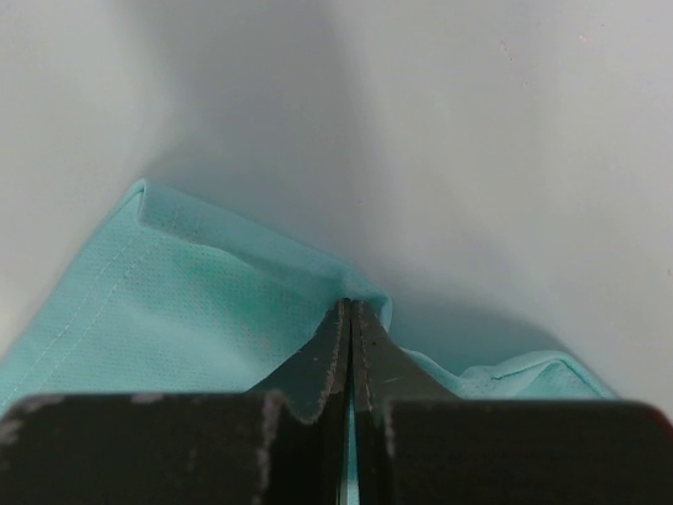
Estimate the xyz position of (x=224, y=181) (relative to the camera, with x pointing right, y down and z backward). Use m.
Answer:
(-0.034, -0.022, -0.149)

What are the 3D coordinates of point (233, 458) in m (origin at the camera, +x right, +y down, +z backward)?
(-0.007, 0.014, -0.032)

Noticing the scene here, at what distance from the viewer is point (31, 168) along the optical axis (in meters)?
0.154

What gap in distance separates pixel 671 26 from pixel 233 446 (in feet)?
0.484

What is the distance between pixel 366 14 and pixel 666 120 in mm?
86

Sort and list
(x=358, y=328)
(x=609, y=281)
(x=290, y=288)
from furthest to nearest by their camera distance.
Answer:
(x=290, y=288) → (x=609, y=281) → (x=358, y=328)

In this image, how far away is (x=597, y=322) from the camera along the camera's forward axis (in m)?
0.144

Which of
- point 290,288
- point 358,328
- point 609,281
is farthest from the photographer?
point 290,288

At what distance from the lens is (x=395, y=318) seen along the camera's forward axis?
0.155m

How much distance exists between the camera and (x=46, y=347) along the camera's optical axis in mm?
174

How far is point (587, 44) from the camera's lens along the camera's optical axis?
0.126 m

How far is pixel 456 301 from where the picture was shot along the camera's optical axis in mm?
150

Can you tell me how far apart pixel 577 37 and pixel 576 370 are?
0.096 m

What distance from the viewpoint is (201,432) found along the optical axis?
0.109 feet

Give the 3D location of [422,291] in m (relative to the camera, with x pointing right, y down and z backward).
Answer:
(0.027, 0.012, -0.151)

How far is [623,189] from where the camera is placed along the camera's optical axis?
0.135 metres

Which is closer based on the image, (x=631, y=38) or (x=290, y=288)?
(x=631, y=38)

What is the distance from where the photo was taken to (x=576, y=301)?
0.474 ft

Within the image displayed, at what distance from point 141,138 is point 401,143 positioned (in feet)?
0.254

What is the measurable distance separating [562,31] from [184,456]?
0.450 feet

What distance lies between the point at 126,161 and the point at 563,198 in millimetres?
131

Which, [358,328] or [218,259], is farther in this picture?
[218,259]

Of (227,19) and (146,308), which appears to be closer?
(227,19)
